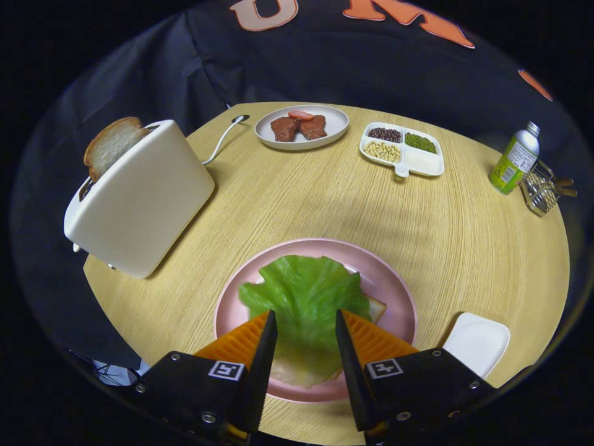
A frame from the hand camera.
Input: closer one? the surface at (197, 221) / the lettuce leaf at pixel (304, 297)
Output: The lettuce leaf at pixel (304, 297)
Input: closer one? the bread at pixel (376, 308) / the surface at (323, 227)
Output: The bread at pixel (376, 308)
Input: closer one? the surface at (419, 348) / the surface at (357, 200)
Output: The surface at (419, 348)
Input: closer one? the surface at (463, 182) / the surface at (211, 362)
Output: The surface at (211, 362)
